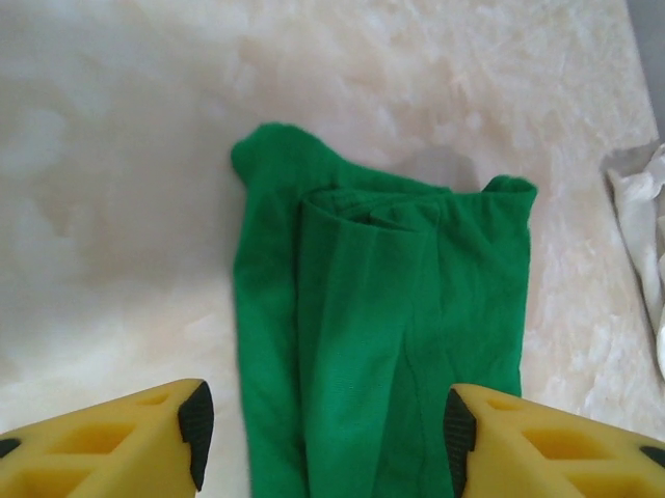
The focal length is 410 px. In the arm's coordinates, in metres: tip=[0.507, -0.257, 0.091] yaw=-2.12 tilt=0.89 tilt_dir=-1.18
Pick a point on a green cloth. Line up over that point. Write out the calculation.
Green cloth: pixel (381, 282)
Spot straight below the gripper: (218, 380)
Error right in the picture ~ 0.048 m
Error up in the picture ~ 0.036 m
Picture right, in the arm's axes = (cos(yaw), sin(yaw)) = (cos(-2.12), sin(-2.12)) = (-0.522, -0.853)
Picture up, in the arm's axes = (-sin(yaw), cos(yaw)) = (0.853, -0.522)
Move = error right * picture right + error up * picture up = 0.048 * (-0.522, -0.853) + 0.036 * (0.853, -0.522) = (0.006, -0.060) m
Target = tip + move = (0.507, -0.257) + (0.006, -0.060) = (0.513, -0.317) m
Distance to move = sqrt(0.006**2 + (-0.060)**2) = 0.060 m
Already lined up (within 0.02 m)? 0.060 >= 0.02, so no
